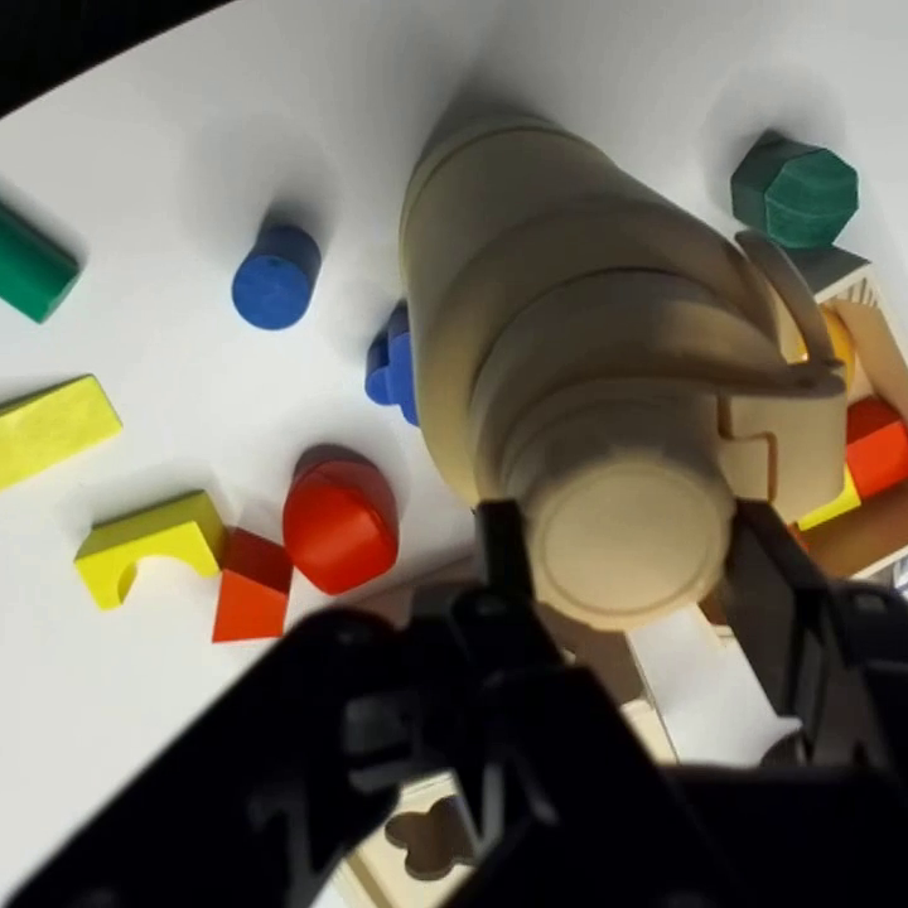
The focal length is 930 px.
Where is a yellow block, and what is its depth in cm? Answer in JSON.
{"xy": [25, 436], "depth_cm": 42.8}
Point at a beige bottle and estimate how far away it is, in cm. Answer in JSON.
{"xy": [621, 411], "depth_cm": 16.4}
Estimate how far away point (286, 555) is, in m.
0.464
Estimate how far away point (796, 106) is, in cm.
39.4
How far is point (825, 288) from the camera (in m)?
0.370
